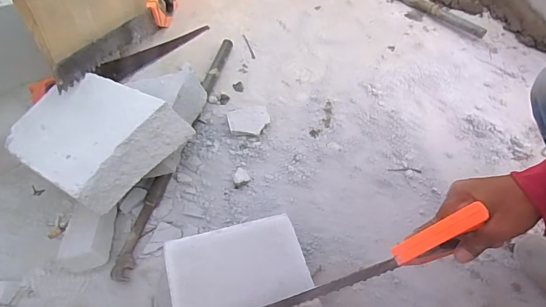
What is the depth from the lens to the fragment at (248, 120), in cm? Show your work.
Edge pixels: (227, 120), (270, 120)
Actual size parallel to the image plane ≈ 9.8 cm
Apparent size = 270 − 227 = 43 px
Focal length ≈ 390 px
Distance from the camera = focal length × actual size / apparent size = 390 × 9.8 / 43 = 88.9 cm
